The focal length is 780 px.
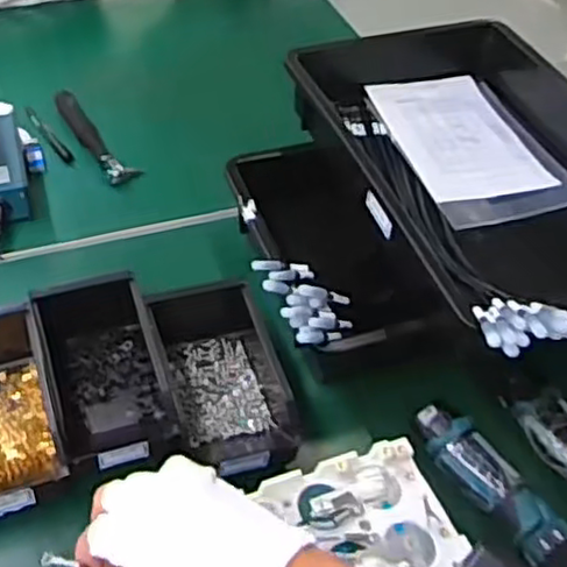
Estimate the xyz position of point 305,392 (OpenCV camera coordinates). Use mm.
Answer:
(20, 107, 793)

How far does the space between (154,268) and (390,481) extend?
39.7 cm

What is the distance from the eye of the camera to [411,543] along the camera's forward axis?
0.53 m

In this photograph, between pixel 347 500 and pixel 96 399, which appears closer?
pixel 347 500

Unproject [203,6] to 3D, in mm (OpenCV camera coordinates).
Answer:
(-144, -502, 1365)

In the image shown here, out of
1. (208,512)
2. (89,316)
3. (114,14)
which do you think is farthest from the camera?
(114,14)

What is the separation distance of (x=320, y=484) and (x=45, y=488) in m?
0.25

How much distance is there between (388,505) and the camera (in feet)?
1.81

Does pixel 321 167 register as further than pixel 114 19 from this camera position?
No

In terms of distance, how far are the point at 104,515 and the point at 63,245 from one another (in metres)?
0.45

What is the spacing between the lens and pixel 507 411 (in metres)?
0.76

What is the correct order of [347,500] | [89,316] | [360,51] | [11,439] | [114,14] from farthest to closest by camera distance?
1. [114,14]
2. [360,51]
3. [89,316]
4. [11,439]
5. [347,500]

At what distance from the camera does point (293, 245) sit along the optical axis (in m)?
0.89

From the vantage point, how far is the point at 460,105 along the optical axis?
95.4 centimetres

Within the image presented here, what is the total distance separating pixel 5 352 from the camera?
2.568 feet

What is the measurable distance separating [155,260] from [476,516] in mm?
407

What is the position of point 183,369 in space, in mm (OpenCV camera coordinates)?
(-100, 84, 772)

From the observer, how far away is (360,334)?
724 millimetres

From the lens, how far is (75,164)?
0.97 meters

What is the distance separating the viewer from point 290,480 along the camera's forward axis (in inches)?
21.59

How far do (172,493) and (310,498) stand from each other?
11.8cm

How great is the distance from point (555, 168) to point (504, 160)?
5.7 centimetres

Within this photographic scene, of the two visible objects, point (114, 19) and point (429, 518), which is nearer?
point (429, 518)
